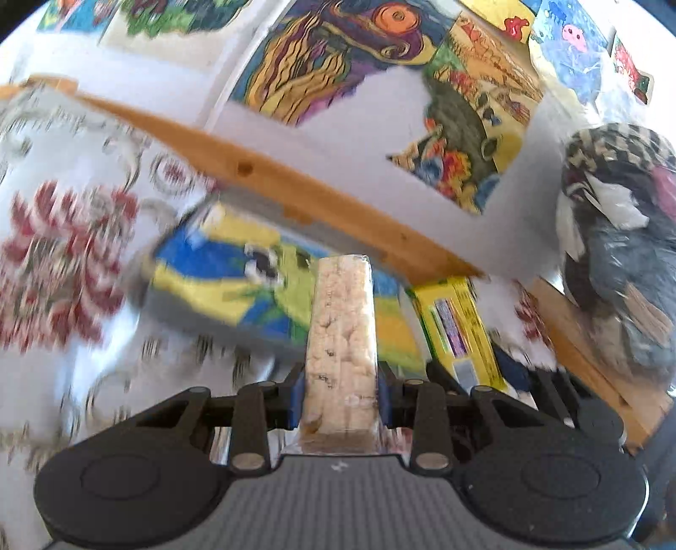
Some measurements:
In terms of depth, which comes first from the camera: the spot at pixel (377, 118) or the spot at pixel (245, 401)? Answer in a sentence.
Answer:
Comparing the spot at pixel (377, 118) and the spot at pixel (245, 401), the smaller distance from the camera belongs to the spot at pixel (245, 401).
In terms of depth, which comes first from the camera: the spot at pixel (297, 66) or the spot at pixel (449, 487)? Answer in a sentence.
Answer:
Comparing the spot at pixel (297, 66) and the spot at pixel (449, 487), the smaller distance from the camera belongs to the spot at pixel (449, 487).
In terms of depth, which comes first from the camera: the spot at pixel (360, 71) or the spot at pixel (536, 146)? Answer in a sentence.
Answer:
Comparing the spot at pixel (360, 71) and the spot at pixel (536, 146), the smaller distance from the camera belongs to the spot at pixel (360, 71).
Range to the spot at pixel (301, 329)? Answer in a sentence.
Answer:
From where the picture was taken, the spot at pixel (301, 329) is about 35.6 cm away.
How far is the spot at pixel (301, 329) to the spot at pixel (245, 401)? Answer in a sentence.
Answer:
Measured in 3D, the distance from the spot at pixel (301, 329) to the spot at pixel (245, 401) is 26.9 cm.
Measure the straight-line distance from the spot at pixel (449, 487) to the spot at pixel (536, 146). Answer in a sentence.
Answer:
The actual distance between the spot at pixel (449, 487) and the spot at pixel (536, 146) is close to 74.7 cm.
